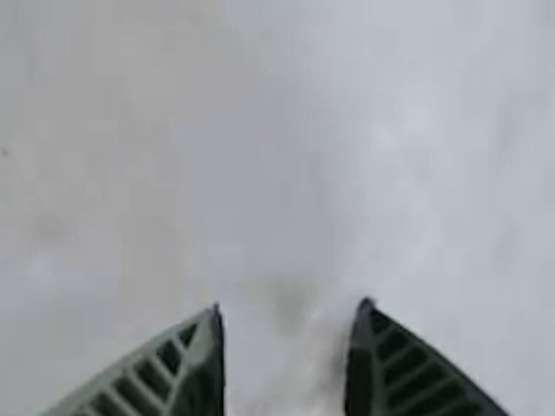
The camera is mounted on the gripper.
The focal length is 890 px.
Could you estimate how far pixel [414, 167] is from the camera?
It's 122 millimetres away.
So how far away from us is pixel [401, 118] in this picture?
I'd say 120 millimetres.
Camera-to-pixel [75, 301] range?
About 128 millimetres from the camera.
What's the distance from my viewpoint to pixel [504, 89]?
Approximately 119 millimetres.
How far is pixel [457, 248] from me, looking through this camera?
It's 125 millimetres away.
the camera and pixel [126, 16] less than 170 millimetres apart?
yes
